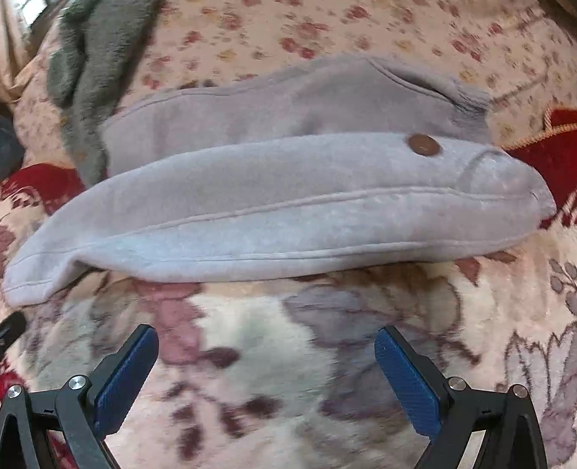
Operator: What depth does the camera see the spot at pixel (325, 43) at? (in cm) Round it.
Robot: 29 cm
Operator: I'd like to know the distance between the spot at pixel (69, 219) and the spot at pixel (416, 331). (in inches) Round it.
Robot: 16 in
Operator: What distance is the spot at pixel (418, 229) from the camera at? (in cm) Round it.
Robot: 17 cm
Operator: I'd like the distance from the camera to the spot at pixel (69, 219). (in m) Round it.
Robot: 0.27 m
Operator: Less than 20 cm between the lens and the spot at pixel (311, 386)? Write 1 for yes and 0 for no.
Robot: 1
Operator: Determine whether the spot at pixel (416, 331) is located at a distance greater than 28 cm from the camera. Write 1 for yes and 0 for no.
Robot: 0
